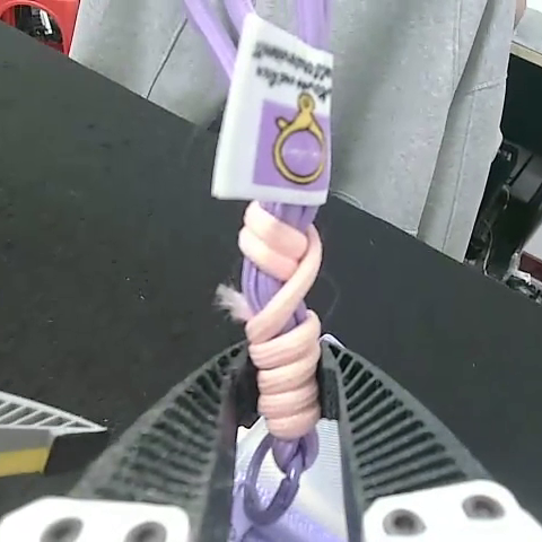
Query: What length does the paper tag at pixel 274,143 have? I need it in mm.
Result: 31 mm
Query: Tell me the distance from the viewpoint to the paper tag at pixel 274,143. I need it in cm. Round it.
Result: 10 cm
